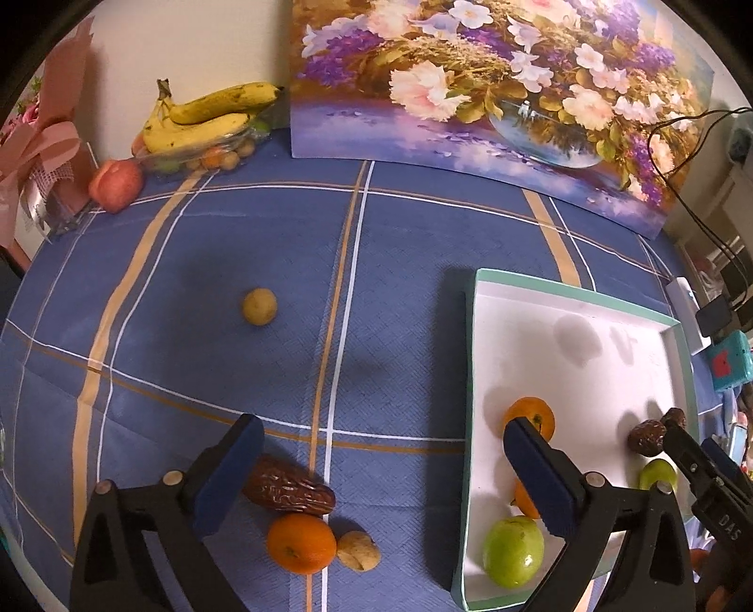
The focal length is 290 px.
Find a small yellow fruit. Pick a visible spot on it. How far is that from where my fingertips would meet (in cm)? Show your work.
Where the fingertips would meet: pixel (380, 406), depth ≈ 13.1 cm
Small yellow fruit: pixel (259, 306), depth ≈ 18.5 cm
Ahead = object depth - fingertip depth = 18.5 - 13.1 = 5.4 cm
Right of the fingertips ≈ -8.3 cm
Down from the fingertips ≈ -5.1 cm
Distance = √(ahead² + right² + down²) = √(5.4² + (-8.3)² + (-5.1)²) = 11.1 cm
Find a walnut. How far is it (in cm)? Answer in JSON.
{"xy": [358, 551], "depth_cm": 12.4}
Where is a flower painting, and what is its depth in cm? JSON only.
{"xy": [494, 94], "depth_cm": 21.7}
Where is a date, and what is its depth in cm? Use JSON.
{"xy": [290, 490], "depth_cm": 13.3}
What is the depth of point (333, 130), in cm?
26.8
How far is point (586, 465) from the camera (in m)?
0.164
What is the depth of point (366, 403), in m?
0.181
